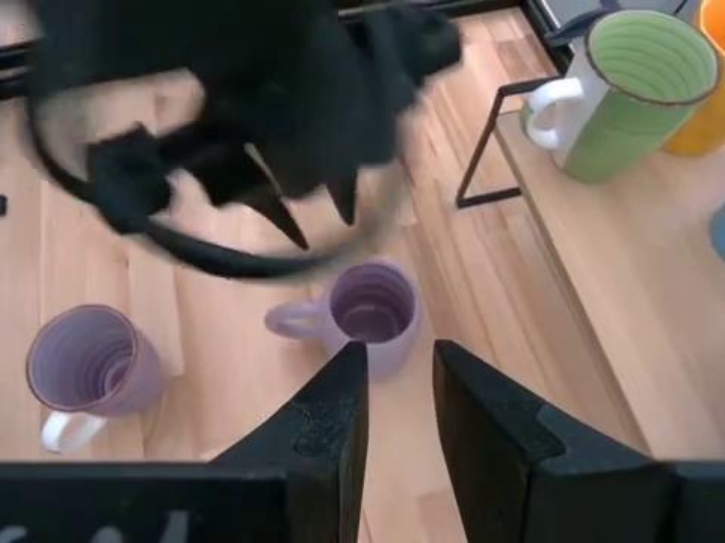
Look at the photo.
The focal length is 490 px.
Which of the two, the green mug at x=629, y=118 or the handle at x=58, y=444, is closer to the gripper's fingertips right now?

green mug

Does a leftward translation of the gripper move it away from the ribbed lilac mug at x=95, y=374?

Nope.

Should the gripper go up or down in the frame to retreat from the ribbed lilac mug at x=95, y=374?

up

